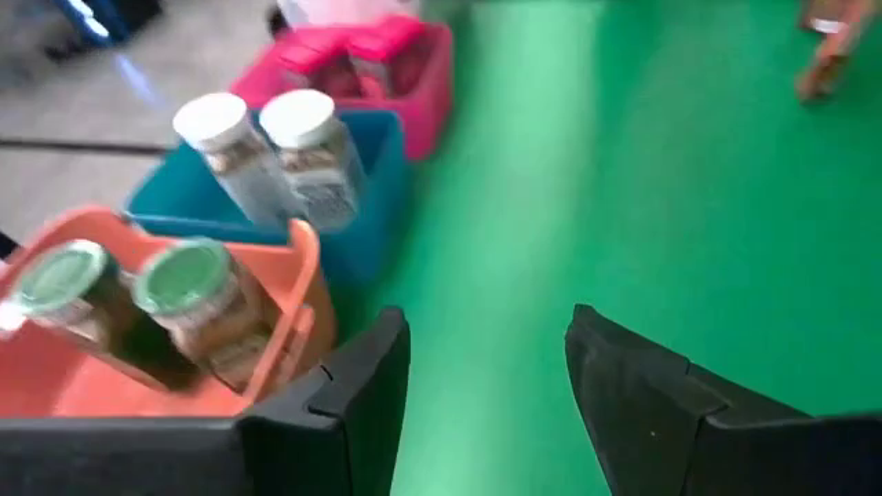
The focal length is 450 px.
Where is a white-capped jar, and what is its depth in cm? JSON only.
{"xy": [320, 163], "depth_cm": 30.1}
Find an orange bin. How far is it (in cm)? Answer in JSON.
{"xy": [59, 383], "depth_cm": 30.2}
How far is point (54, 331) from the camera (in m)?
0.22
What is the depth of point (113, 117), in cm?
238.0
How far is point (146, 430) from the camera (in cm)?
3.5
